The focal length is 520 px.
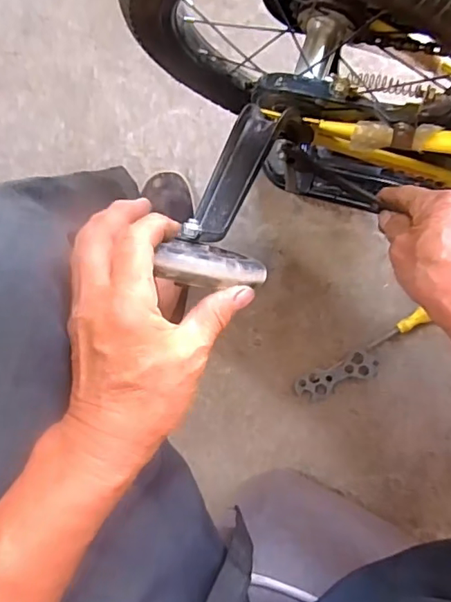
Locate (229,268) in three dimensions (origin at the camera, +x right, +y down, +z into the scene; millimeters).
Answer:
(3, -19, 308)

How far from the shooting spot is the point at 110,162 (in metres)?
0.790

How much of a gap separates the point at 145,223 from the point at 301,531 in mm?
388

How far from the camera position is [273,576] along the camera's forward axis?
0.438 m

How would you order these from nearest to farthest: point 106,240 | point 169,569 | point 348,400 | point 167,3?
point 106,240
point 169,569
point 167,3
point 348,400

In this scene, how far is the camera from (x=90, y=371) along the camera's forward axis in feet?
0.907

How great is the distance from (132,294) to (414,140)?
0.837 ft

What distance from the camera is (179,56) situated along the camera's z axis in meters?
0.490

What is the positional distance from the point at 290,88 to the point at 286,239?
1.168 feet

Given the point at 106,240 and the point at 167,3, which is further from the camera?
the point at 167,3

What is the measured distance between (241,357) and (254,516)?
0.873 feet

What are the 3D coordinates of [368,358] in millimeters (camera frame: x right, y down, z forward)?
(201, 82, 728)

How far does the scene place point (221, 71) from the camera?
51.8cm

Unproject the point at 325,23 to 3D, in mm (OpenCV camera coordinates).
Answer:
(82, -227, 426)

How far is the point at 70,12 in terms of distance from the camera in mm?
801

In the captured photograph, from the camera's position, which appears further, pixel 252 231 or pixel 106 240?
pixel 252 231

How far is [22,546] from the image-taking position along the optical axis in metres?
0.248

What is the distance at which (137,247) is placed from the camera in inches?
10.87

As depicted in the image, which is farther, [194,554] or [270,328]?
[270,328]

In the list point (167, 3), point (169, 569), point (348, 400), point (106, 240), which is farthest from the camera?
point (348, 400)

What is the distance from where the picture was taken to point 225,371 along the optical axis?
29.91 inches

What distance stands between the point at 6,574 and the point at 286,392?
53.9 cm

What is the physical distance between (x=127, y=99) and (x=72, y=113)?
8.9cm
